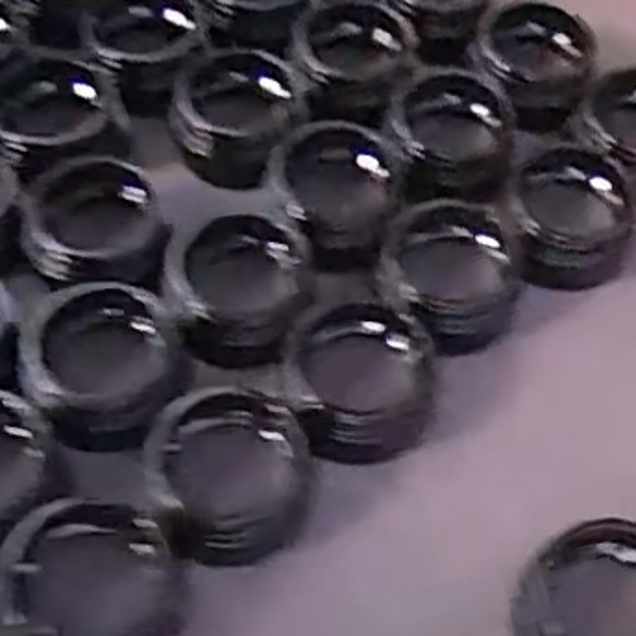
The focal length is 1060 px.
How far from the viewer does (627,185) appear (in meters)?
0.518

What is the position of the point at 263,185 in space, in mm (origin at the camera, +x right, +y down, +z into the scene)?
(-27, -66, 540)

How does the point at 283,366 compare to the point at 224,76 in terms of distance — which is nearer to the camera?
the point at 283,366

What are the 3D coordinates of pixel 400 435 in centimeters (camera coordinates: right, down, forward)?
(3.5, 5.0, 44.7)

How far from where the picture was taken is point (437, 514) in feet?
1.417

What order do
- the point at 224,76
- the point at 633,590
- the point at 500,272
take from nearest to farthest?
the point at 633,590, the point at 500,272, the point at 224,76

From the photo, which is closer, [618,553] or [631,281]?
[618,553]

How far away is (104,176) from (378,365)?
170 mm

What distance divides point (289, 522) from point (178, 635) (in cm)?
6.2

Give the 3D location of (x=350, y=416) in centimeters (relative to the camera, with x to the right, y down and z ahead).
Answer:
(1.4, 4.2, 44.6)

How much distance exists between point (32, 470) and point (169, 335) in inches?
3.24

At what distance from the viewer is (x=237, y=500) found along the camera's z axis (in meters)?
0.418

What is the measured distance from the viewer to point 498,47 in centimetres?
56.2

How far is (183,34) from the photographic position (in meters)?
0.612

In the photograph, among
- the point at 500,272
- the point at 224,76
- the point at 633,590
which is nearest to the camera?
the point at 633,590

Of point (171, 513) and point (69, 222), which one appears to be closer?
point (171, 513)

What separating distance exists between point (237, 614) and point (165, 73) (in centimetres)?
30.3

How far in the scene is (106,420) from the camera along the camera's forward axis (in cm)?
43.4

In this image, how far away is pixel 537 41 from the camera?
0.573 m

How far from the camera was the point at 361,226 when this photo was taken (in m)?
0.511

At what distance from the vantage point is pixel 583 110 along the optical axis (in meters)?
0.546

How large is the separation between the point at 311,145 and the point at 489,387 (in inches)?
6.03

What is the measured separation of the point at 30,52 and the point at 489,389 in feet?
1.034
